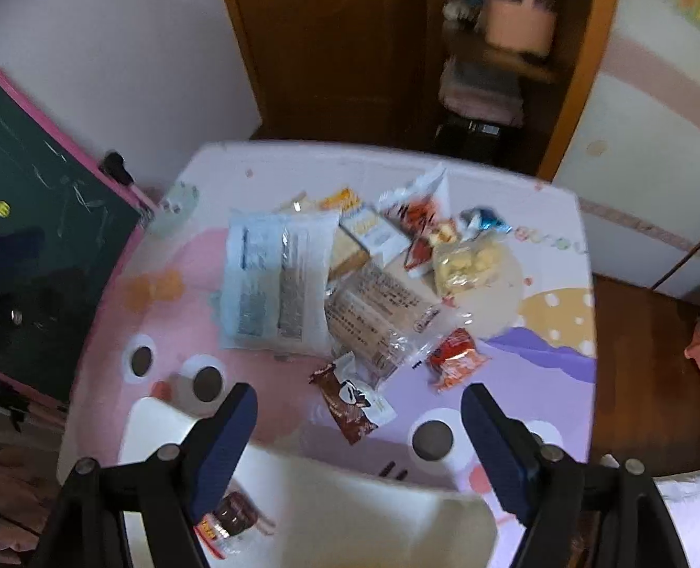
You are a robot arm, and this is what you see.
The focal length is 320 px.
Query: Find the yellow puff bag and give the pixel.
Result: (465, 265)
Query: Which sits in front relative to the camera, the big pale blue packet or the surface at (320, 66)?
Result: the big pale blue packet
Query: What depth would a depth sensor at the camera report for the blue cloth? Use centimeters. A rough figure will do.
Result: I don't see the blue cloth anywhere in the frame.
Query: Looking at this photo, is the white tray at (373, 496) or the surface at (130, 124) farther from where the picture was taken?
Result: the surface at (130, 124)
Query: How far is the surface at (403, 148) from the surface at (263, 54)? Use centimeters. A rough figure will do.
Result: 81 cm
